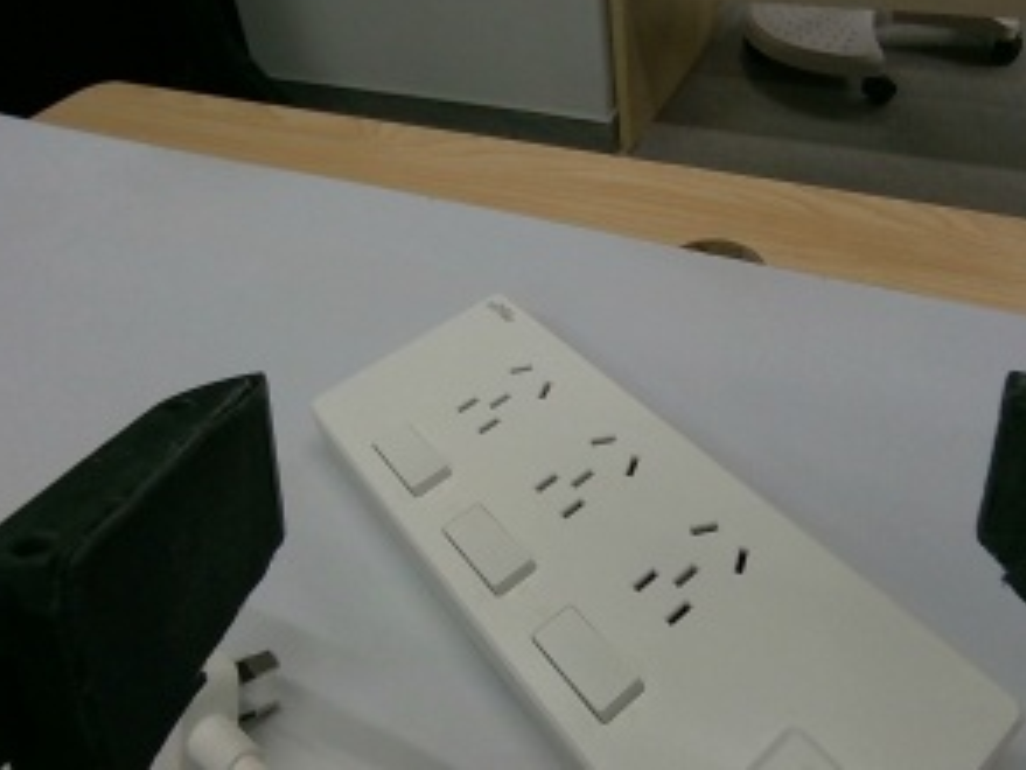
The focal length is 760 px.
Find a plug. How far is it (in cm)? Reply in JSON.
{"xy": [232, 701], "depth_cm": 19.0}
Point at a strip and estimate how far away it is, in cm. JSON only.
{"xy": [611, 544], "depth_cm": 21.3}
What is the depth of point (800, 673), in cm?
18.2
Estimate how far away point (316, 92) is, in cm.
174.6
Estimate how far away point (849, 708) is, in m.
0.175
